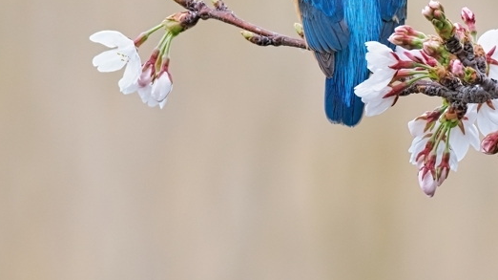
The z-distance from the camera to pixel (355, 43) is 685 millimetres.
Between pixel (409, 45) and pixel (353, 41), the lens is nearest to pixel (409, 45).
From where the picture was taken, the thin twig at (425, 89) is about 546 millimetres away.
The cluster of flower buds at (443, 72) sits 536 millimetres from the camera.
Measured from the camera, pixel (383, 68) is 556 millimetres away.
The cluster of flower buds at (443, 72) lies at a distance from the thin twig at (425, 89) of about 14 millimetres.
A straight line from pixel (355, 43) to pixel (409, 45) would be 133 millimetres long.
